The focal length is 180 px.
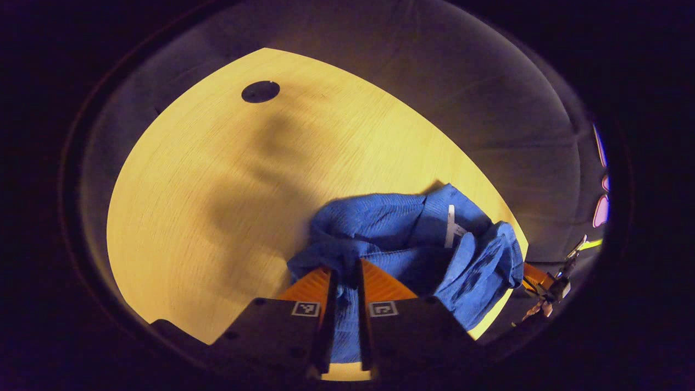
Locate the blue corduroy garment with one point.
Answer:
[401, 228]

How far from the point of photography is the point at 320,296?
8.6 cm

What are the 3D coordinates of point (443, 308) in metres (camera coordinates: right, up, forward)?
(0.049, -0.064, 0.061)

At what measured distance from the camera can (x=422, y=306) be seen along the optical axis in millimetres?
66

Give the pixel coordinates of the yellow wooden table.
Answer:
[215,179]

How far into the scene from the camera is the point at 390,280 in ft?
0.332

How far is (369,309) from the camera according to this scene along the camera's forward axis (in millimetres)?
69

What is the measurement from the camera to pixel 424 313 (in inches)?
2.36

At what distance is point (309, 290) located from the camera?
0.301 ft

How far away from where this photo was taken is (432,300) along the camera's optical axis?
0.226 ft

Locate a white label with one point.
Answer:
[450,225]

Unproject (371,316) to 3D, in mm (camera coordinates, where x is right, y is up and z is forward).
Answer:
(11, -64, 63)

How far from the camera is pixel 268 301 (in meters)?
0.070
